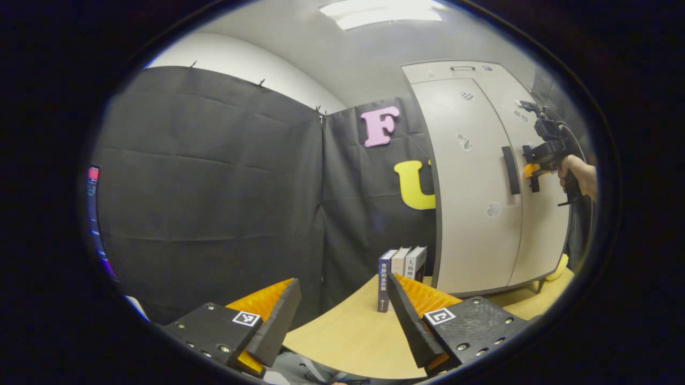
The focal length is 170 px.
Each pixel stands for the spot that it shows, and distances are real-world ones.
distance from the spot at (304, 149) to the spot at (365, 186) is roughly 51.6 cm
As the crow flies, the spot at (480, 132) to the spot at (418, 74) is 36.0 cm.
Seen from the camera, the spot at (339, 264) lies at a depth of 117.8 cm.
